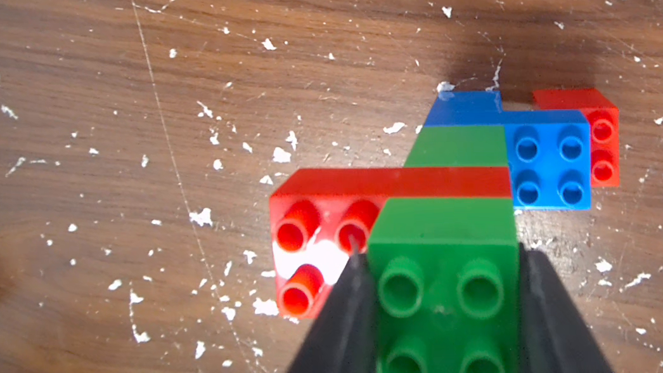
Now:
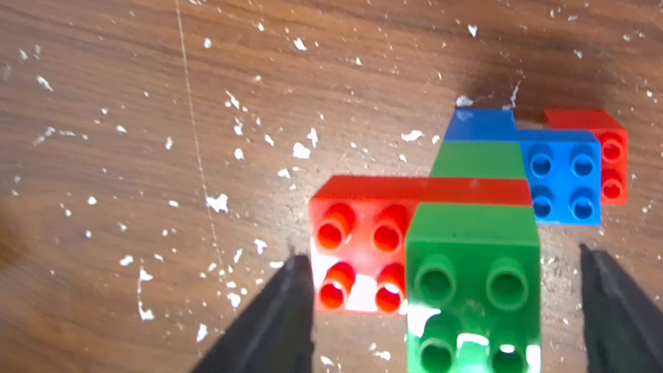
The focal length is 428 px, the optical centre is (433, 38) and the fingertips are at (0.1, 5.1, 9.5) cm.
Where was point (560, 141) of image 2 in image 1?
[546, 122]
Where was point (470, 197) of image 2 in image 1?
[444, 189]
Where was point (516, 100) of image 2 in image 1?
[499, 80]
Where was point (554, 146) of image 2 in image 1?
[541, 128]
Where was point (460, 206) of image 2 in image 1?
[432, 200]
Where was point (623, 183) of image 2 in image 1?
[614, 162]
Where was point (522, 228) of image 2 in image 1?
[496, 225]
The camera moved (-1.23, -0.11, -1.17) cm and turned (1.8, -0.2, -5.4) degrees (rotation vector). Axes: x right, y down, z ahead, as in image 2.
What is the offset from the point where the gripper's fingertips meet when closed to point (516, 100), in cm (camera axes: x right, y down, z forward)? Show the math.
In image 1: (499, 80)
Lens distortion: small
With the camera's turn undone = (499, 80) rotated by (-1.8, 0.2, 5.4) degrees = (496, 100)
Disparity in x = 496 - 516 = -20 px
Pixels from centre = 496 - 433 = 63 px
Depth = (focal length * move right - pixels from centre * move ahead) / disparity = (428 * (-1.23) - 63 * (-1.17)) / (-20) = (-526.44 - (-73.71)) / (-20) = -452.73 / (-20) = 22.6 cm
Right of the camera ≈ 4.4 cm
Down from the camera ≈ 3.0 cm
Offset = (right, down, depth) - fingertips = (4.4, 3.0, 22.6) - (0.1, 5.1, 9.5) = (4.3, -2.1, 13.1) cm
Would closing now pinch that exact spot? no
